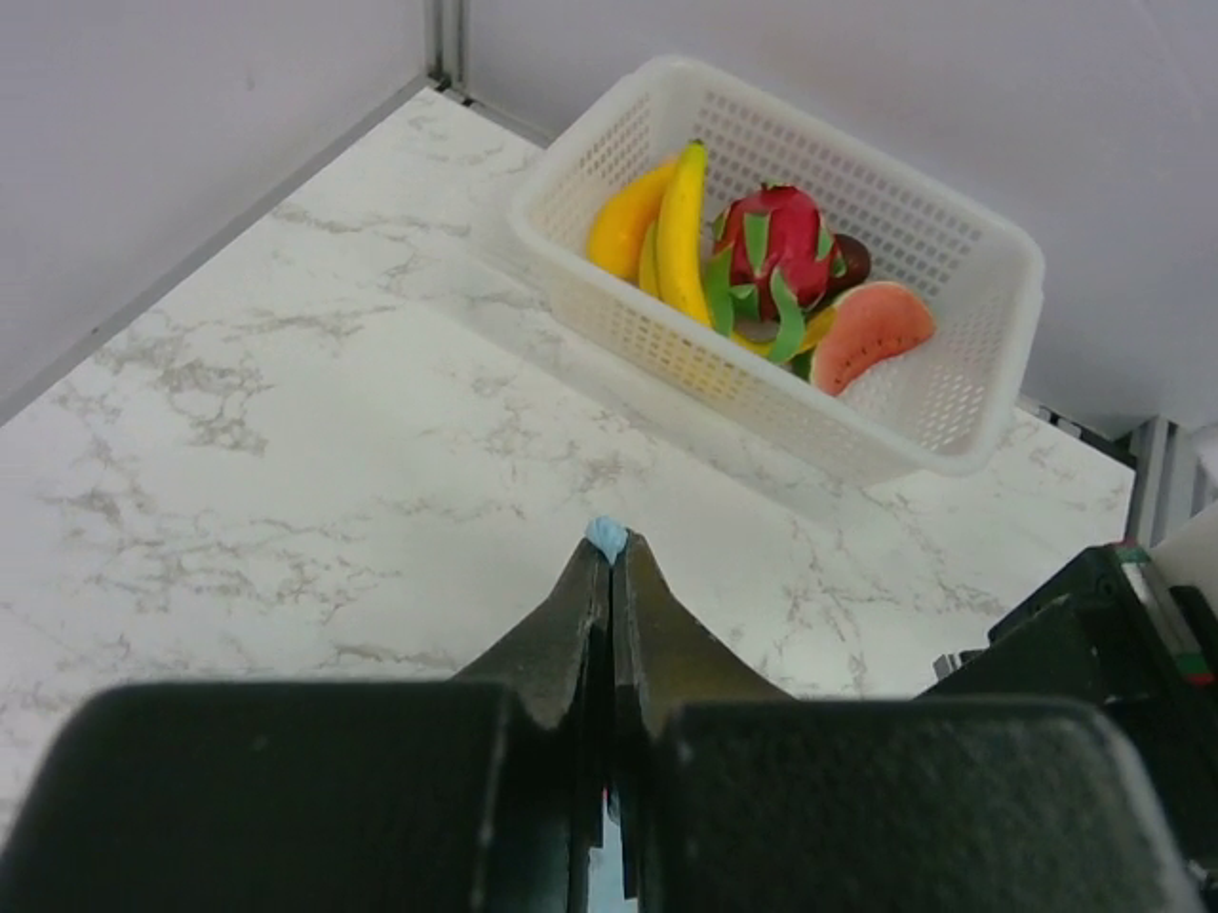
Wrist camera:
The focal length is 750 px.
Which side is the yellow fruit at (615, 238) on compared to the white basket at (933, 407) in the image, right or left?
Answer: left
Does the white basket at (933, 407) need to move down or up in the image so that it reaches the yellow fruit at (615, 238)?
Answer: up
